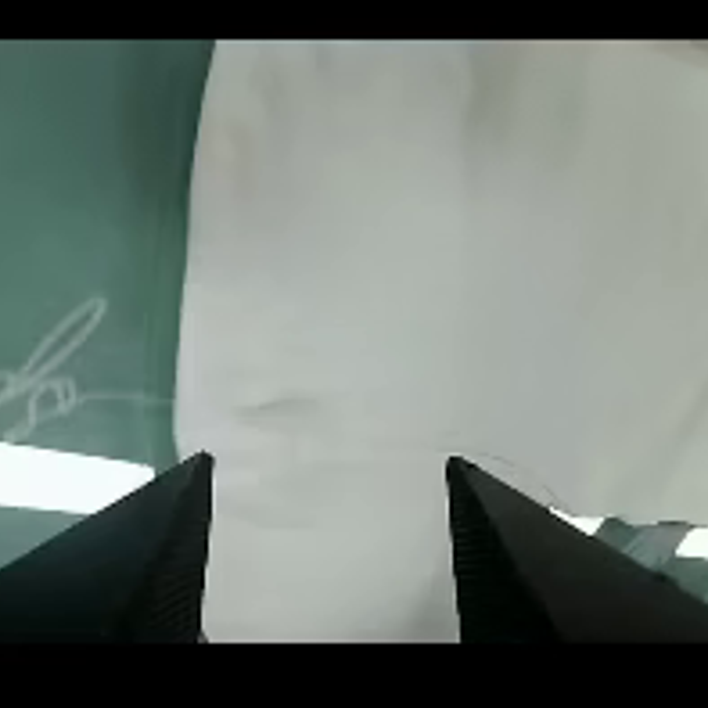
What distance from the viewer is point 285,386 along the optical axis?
26.7 centimetres

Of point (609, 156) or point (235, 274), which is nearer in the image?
point (235, 274)

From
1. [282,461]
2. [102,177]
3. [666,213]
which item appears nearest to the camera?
[102,177]

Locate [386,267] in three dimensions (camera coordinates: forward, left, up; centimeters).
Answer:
(27.0, -1.0, 2.7)

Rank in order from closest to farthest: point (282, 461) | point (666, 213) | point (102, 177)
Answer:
1. point (102, 177)
2. point (282, 461)
3. point (666, 213)

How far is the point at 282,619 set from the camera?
331mm

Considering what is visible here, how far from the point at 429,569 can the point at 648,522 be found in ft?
0.645

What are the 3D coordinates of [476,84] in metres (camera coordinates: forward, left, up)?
(0.256, -0.036, 0.080)

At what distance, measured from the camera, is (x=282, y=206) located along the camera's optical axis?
9.23 inches

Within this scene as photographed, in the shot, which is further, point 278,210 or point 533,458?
point 533,458

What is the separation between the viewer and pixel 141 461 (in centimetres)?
24.9

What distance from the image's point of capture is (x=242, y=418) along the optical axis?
0.265m

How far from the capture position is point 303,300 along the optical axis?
0.840 ft

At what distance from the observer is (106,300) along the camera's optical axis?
216mm

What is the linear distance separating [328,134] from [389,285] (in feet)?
0.196

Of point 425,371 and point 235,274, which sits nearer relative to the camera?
point 235,274

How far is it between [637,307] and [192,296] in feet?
0.729

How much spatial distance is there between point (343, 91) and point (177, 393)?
9.5 centimetres

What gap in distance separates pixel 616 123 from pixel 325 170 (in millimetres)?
124

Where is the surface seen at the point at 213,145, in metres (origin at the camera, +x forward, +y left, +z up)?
(0.213, 0.035, 0.051)

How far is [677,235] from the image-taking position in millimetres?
367

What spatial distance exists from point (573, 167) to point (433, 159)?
0.223ft

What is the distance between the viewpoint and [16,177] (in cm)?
18.8
